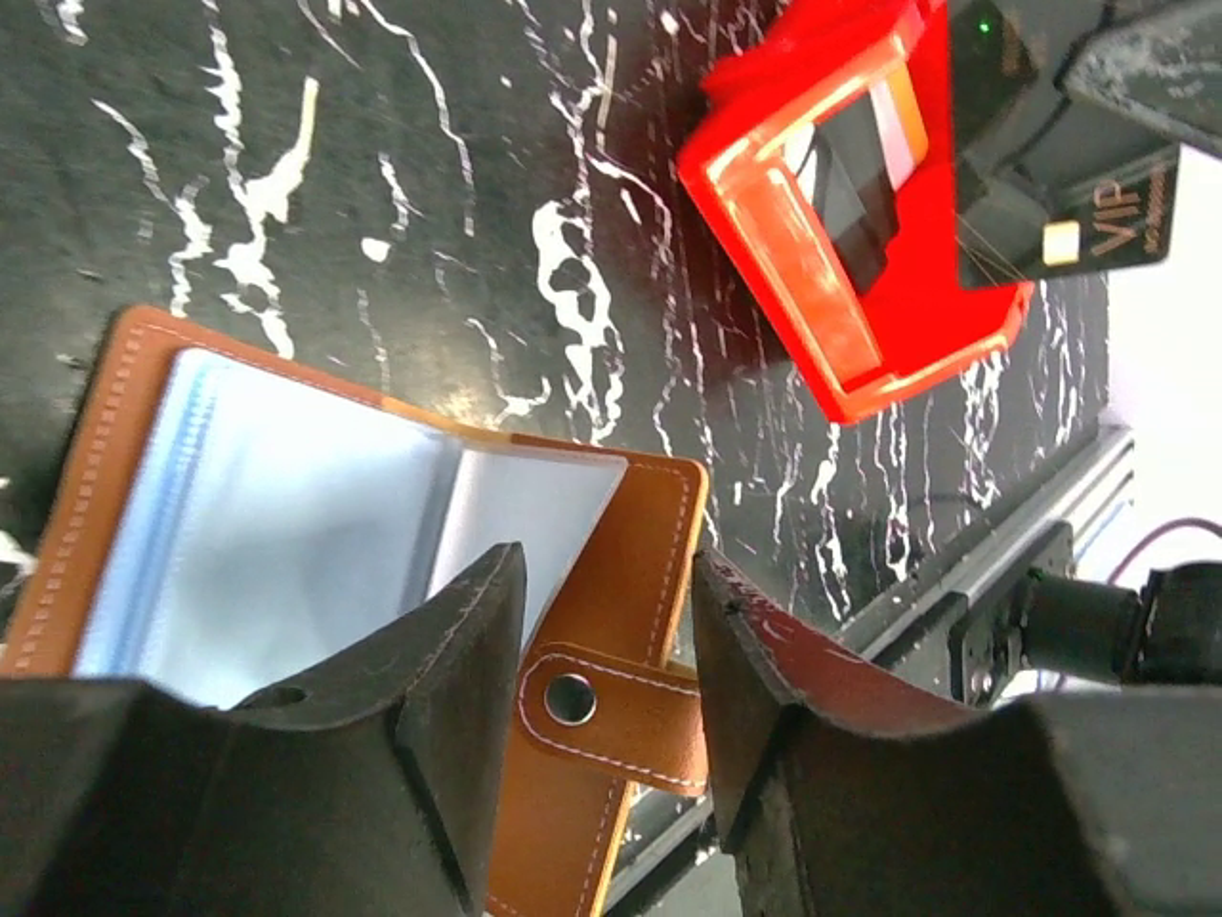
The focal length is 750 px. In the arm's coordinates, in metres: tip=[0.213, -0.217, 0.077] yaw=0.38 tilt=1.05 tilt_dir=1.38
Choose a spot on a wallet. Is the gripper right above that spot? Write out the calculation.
Wallet: pixel (163, 467)
Spot straight below the gripper: (567, 554)
Error right in the picture: about -0.063 m
Error up in the picture: about 0.018 m
Picture right, in the arm's axes = (cos(yaw), sin(yaw)) = (cos(0.38), sin(0.38)) = (0.929, 0.371)
Picture up, in the arm's axes = (-sin(yaw), cos(yaw)) = (-0.371, 0.929)
Move = error right * picture right + error up * picture up = -0.063 * (0.929, 0.371) + 0.018 * (-0.371, 0.929) = (-0.065, -0.007) m
Target = tip + move = (0.213, -0.217) + (-0.065, -0.007) = (0.148, -0.224) m
Length of the move = sqrt((-0.065)^2 + (-0.007)^2) = 0.065 m
Lined up (within 0.02 m)? 0.065 >= 0.02, so no
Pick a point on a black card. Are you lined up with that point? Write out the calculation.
Black card: pixel (1062, 182)
Spot straight below the gripper: (567, 554)
Error right in the picture: about 0.126 m
Error up in the picture: about 0.095 m
Picture right, in the arm's axes = (cos(yaw), sin(yaw)) = (cos(0.38), sin(0.38)) = (0.929, 0.371)
Picture up, in the arm's axes = (-sin(yaw), cos(yaw)) = (-0.371, 0.929)
Move = error right * picture right + error up * picture up = 0.126 * (0.929, 0.371) + 0.095 * (-0.371, 0.929) = (0.082, 0.135) m
Target = tip + move = (0.213, -0.217) + (0.082, 0.135) = (0.295, -0.082) m
Length of the move = sqrt(0.082^2 + 0.135^2) = 0.158 m
Lined up (within 0.02 m)? 0.158 >= 0.02, so no
